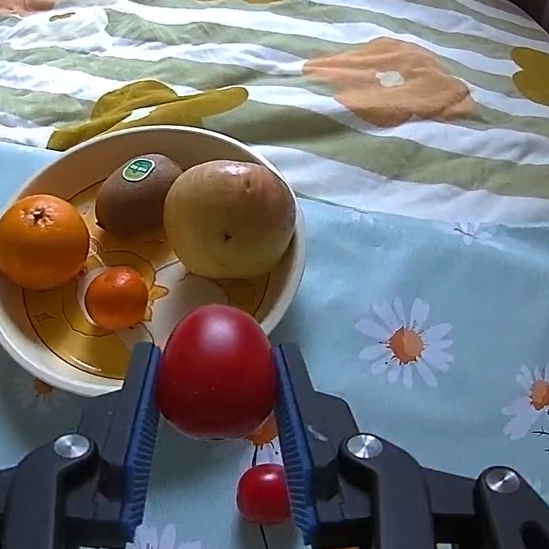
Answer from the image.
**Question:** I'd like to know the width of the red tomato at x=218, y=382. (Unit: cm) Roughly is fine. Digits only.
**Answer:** 3

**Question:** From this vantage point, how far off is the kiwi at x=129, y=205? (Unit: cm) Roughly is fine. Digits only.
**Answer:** 29

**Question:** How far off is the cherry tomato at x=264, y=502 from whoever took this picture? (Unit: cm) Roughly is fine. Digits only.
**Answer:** 19

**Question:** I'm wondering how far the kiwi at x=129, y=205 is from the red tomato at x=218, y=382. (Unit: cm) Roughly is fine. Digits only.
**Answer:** 20

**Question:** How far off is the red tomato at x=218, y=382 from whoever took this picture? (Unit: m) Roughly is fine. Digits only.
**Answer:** 0.10

